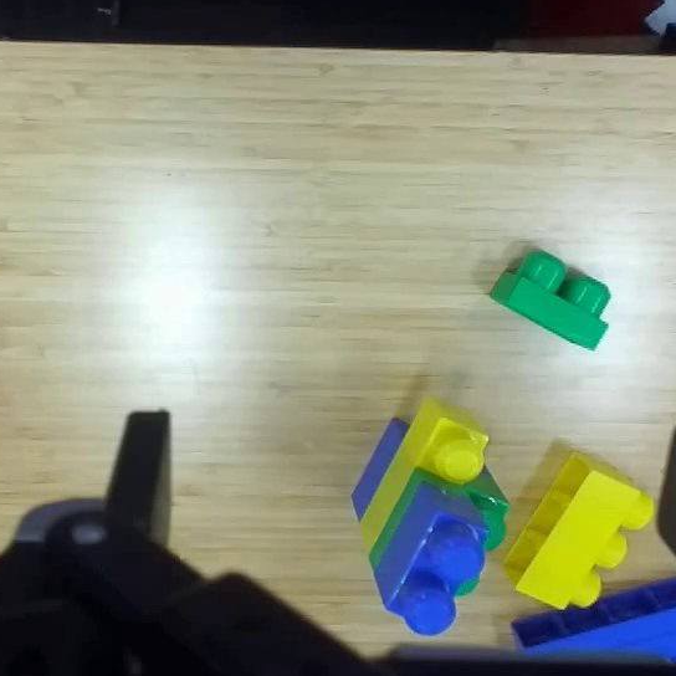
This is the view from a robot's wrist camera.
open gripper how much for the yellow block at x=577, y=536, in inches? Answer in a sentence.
The width of the yellow block at x=577, y=536 is 2.4 inches.
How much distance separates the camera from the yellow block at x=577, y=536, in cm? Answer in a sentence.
From the lens, the yellow block at x=577, y=536 is about 58.2 centimeters away.
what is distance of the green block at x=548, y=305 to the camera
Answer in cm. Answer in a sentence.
In camera coordinates, the green block at x=548, y=305 has a depth of 53.5 centimeters.
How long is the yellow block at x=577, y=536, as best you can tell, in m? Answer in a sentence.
The longest visible dimension of the yellow block at x=577, y=536 is 0.098 meters.
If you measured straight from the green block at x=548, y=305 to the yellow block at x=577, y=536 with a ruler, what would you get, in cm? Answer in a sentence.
A string stretched from the green block at x=548, y=305 to the yellow block at x=577, y=536 would measure 15.7 centimeters.
